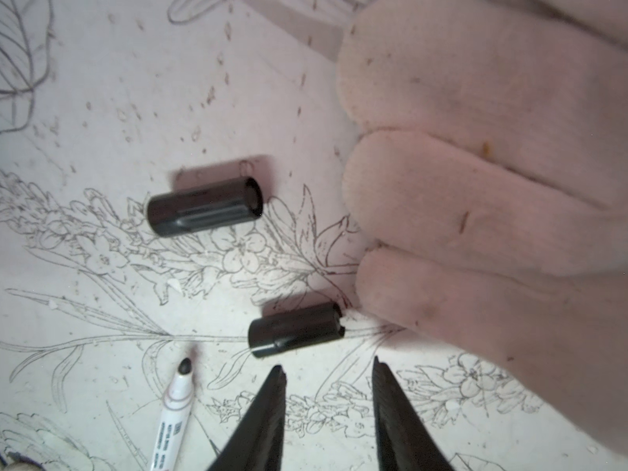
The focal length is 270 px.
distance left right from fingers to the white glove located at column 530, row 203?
2.1 in to the right.
